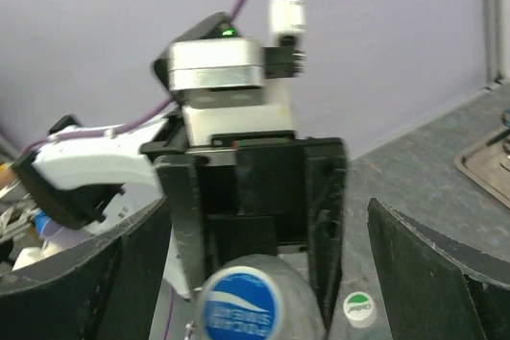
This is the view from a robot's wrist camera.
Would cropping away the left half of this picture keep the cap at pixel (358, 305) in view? yes
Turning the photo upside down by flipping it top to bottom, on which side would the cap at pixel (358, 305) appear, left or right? right
